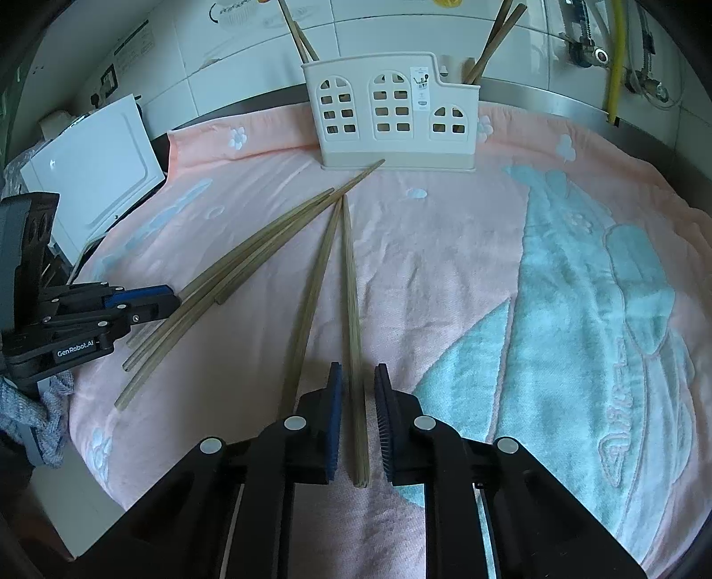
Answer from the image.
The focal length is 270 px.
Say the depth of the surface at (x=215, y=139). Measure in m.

Looks like 0.414 meters.

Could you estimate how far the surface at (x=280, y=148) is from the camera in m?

Around 0.400 meters.

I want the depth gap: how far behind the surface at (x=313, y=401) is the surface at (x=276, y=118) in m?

Looks like 0.280 meters.

